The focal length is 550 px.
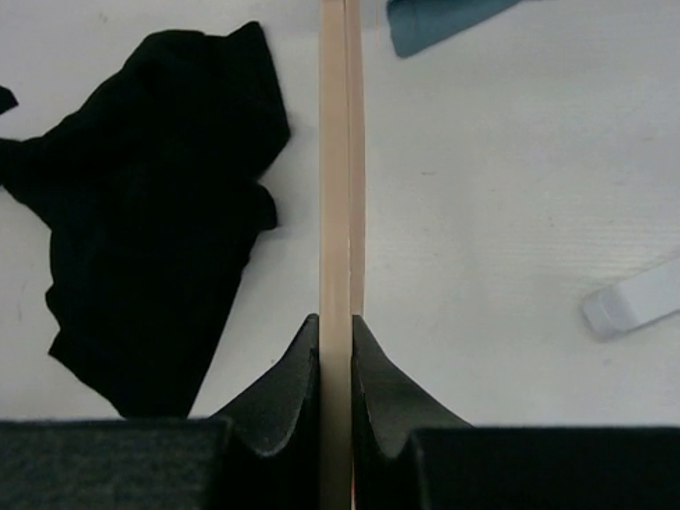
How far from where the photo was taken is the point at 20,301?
23.36 inches

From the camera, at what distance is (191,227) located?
450 millimetres

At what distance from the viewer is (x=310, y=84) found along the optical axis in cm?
48.2

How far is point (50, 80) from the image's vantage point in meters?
0.634

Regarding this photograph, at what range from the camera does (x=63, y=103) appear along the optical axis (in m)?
0.617

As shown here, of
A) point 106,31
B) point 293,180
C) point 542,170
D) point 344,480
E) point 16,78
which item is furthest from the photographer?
point 16,78

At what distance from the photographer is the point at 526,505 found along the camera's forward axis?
3.1 centimetres

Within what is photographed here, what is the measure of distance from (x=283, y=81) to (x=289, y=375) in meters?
0.435

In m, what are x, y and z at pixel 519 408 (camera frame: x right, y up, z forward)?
(0.121, -0.104, 0.370)

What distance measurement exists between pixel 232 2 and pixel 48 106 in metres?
0.261

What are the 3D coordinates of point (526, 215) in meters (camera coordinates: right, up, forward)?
(0.132, 0.028, 0.388)

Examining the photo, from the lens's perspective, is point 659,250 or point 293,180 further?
point 293,180

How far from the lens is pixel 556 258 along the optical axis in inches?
14.79

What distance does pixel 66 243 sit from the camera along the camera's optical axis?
469 mm

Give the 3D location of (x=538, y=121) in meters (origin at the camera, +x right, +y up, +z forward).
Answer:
(0.145, 0.097, 0.395)

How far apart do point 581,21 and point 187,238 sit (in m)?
0.344

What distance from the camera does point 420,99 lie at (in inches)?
17.19

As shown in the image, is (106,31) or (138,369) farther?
(106,31)

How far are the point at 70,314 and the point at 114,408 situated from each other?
0.098 metres

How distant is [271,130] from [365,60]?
100 millimetres

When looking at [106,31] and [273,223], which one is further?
[106,31]

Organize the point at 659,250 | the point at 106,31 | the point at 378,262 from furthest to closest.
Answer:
the point at 106,31 > the point at 378,262 > the point at 659,250

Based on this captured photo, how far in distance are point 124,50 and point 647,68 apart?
0.505 m
